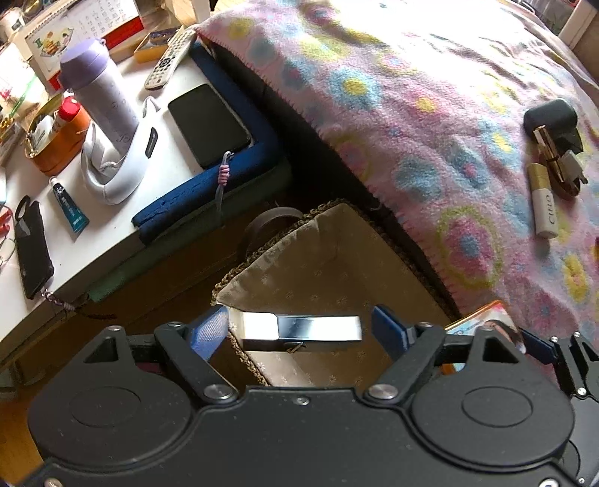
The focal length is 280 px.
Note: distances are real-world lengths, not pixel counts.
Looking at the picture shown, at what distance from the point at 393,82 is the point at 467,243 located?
0.644 feet

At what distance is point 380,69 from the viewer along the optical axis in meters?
0.28

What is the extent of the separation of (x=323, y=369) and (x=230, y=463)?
1.014 feet

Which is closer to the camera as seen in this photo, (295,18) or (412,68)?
(412,68)

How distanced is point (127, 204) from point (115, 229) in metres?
0.04

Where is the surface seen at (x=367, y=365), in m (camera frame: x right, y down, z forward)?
(0.081, 0.153, 0.324)

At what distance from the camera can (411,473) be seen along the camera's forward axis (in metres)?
0.04

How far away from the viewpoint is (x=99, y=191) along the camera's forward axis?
0.29 m

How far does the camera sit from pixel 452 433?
4.2 cm

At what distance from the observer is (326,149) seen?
0.31 meters

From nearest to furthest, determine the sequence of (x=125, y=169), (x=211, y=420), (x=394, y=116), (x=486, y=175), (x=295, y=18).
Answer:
(x=211, y=420), (x=486, y=175), (x=394, y=116), (x=125, y=169), (x=295, y=18)

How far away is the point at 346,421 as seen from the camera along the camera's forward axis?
0.05 metres

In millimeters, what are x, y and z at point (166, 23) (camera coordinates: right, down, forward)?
(-318, -515, 438)

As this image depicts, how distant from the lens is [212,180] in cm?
32.4

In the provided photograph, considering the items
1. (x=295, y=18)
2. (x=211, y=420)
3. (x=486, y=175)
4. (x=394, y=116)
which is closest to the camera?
(x=211, y=420)

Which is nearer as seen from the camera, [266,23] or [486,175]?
[486,175]

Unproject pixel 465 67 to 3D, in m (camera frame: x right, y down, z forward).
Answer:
(0.230, -0.249, 0.285)

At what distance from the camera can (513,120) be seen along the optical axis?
0.26 m

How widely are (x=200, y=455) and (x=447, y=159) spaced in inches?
11.59

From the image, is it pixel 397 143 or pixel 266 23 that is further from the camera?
pixel 266 23

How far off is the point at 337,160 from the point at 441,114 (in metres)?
0.13

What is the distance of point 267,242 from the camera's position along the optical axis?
0.30 m

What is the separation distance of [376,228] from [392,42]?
10.25 inches
